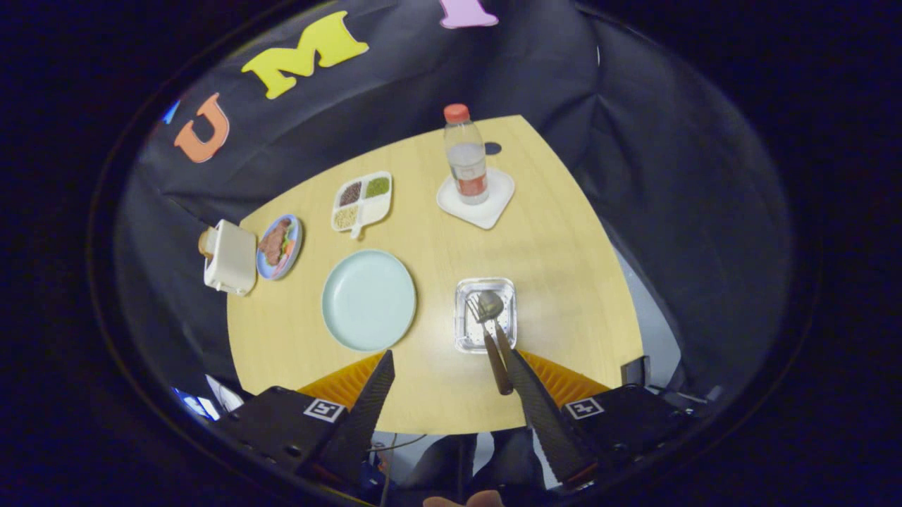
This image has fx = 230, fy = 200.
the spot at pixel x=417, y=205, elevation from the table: 0 millimetres
